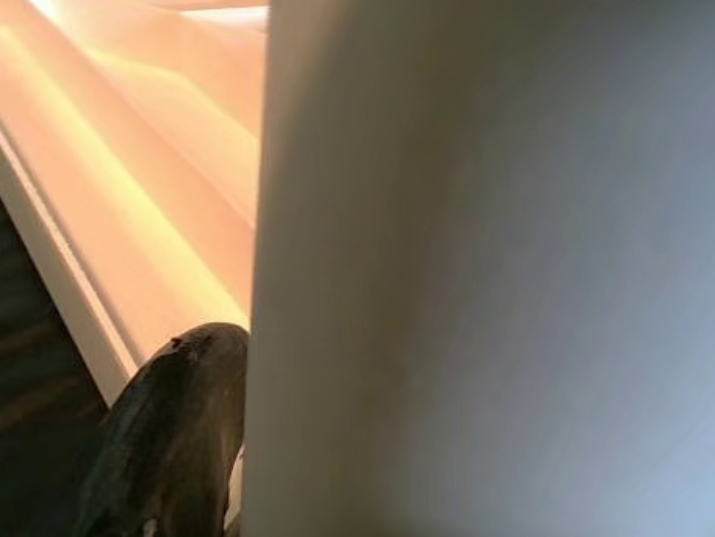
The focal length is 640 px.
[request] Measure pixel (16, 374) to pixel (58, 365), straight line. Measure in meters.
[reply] 0.013 meters
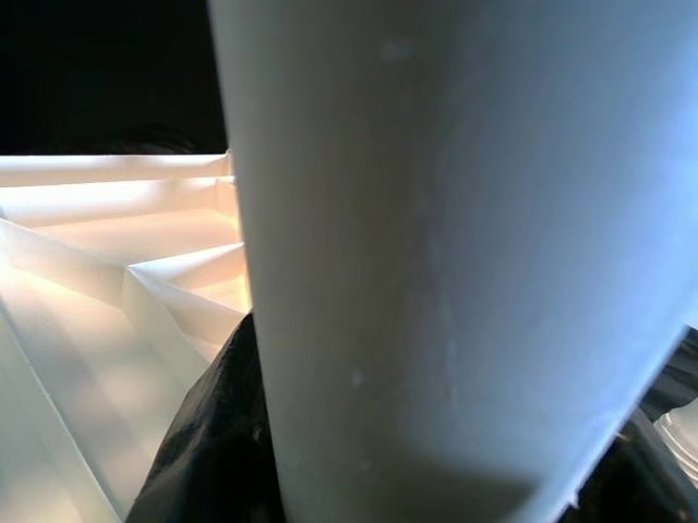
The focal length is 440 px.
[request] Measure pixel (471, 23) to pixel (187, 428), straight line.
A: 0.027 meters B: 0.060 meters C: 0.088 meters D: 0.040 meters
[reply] B
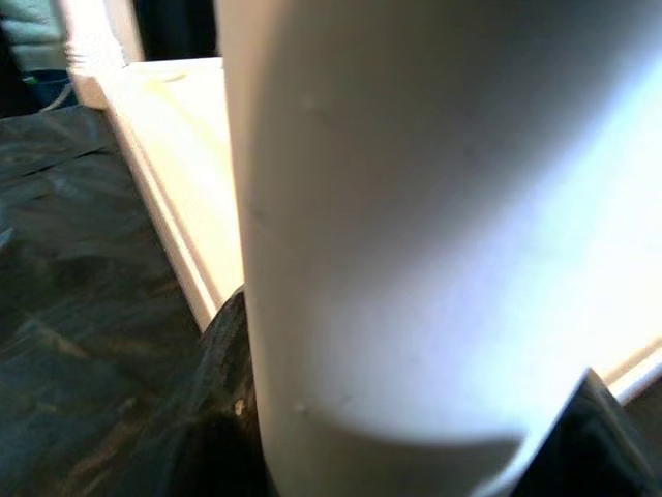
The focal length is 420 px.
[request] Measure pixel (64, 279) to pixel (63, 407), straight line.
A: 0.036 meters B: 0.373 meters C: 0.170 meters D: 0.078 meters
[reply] D
